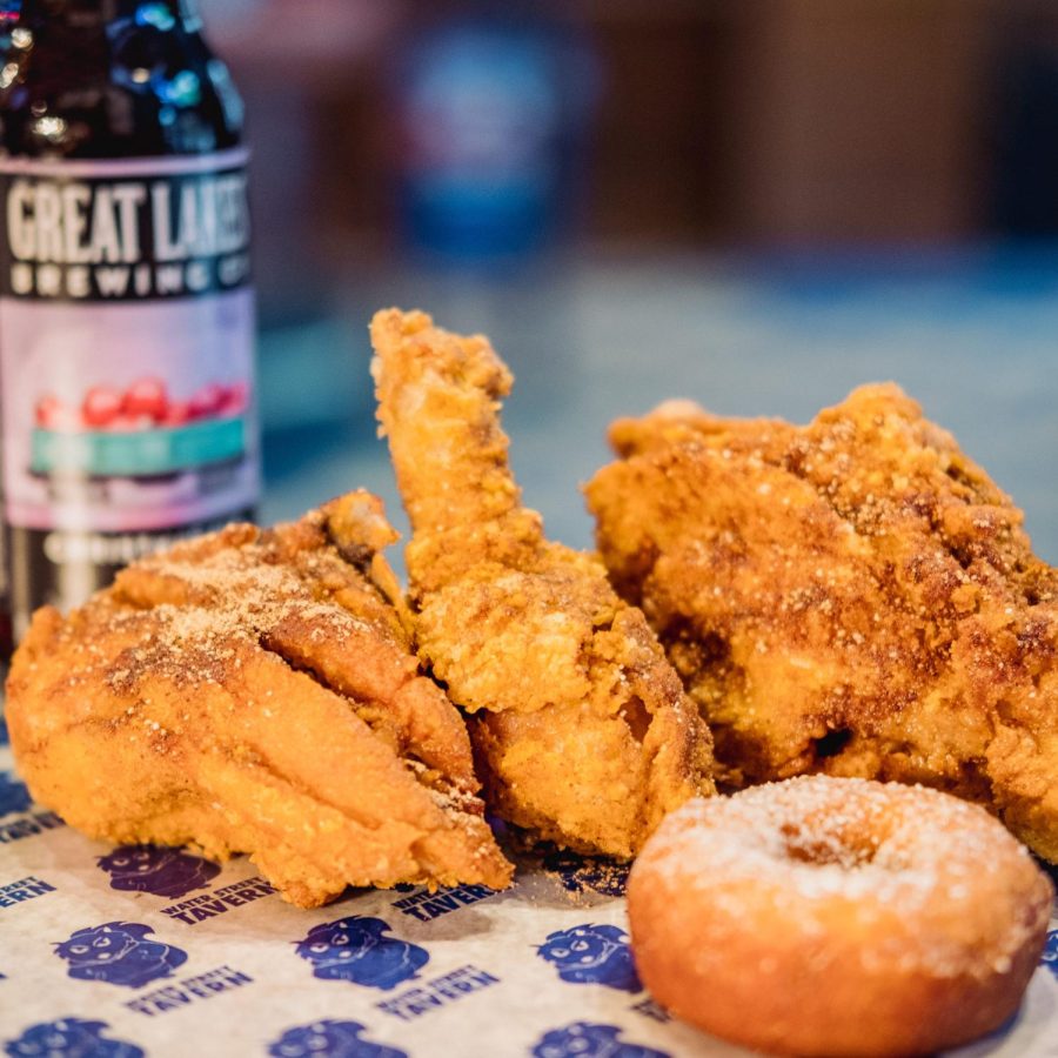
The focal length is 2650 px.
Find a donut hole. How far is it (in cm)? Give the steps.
Position in the image: (828, 846)
Opposite edges: (783, 841), (877, 852)
Apparent span = sqrt((877 - 783)^2 + (852 - 841)^2) = 95 px
True span: about 1.8 cm
Depth = focal length * true span / apparent span = 2650 * 1.8 / 95 = 50.2 cm
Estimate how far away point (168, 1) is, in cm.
66.8
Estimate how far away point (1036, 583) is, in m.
0.566
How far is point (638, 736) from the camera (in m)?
0.549
